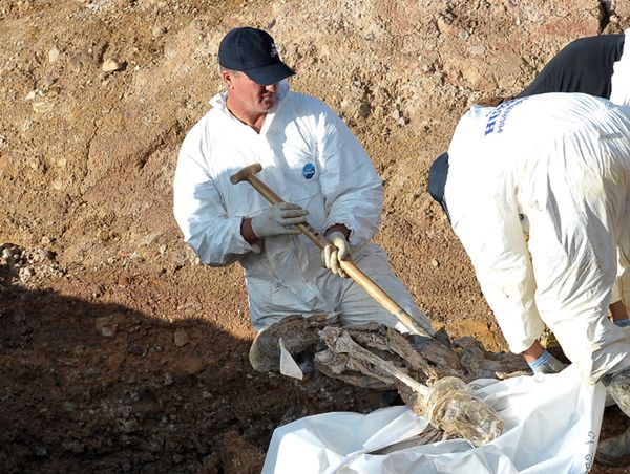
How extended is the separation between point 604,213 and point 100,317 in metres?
3.79

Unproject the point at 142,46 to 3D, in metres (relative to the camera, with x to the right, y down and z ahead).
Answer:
(-1.38, -1.52, 8.71)

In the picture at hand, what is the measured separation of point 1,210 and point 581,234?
5.19 meters

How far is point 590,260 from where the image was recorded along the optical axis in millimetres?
4004

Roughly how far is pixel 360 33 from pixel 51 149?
2495 mm

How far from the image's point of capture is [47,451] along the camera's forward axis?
6133mm

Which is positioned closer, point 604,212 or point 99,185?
point 604,212

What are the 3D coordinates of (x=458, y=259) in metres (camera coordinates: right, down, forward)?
(0.93, 0.15, 7.05)

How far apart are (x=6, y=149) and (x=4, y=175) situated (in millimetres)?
262

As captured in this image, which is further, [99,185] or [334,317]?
[99,185]

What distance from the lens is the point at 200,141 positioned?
205 inches

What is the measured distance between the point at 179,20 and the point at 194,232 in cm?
412

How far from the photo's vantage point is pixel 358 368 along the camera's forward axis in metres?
4.79

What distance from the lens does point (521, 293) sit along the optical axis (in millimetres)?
4168

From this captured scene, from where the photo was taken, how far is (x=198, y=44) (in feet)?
28.0

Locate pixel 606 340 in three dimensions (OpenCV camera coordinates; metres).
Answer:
(1.10, 0.39, 4.14)

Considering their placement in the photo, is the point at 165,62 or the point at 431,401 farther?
the point at 165,62

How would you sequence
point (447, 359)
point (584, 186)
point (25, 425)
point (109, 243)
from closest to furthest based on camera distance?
1. point (584, 186)
2. point (447, 359)
3. point (25, 425)
4. point (109, 243)

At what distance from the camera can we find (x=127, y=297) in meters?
7.03

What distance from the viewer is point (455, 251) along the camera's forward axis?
7.11m

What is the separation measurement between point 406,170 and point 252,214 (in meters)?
2.58

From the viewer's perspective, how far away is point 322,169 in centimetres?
517

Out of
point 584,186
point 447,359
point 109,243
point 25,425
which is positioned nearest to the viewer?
point 584,186
